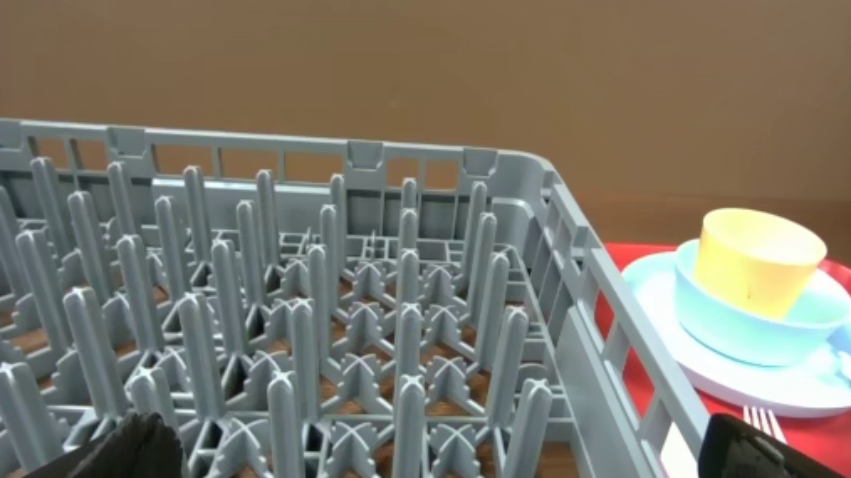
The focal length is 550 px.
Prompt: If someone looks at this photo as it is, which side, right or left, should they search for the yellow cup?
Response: right

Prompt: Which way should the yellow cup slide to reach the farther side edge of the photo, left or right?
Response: left

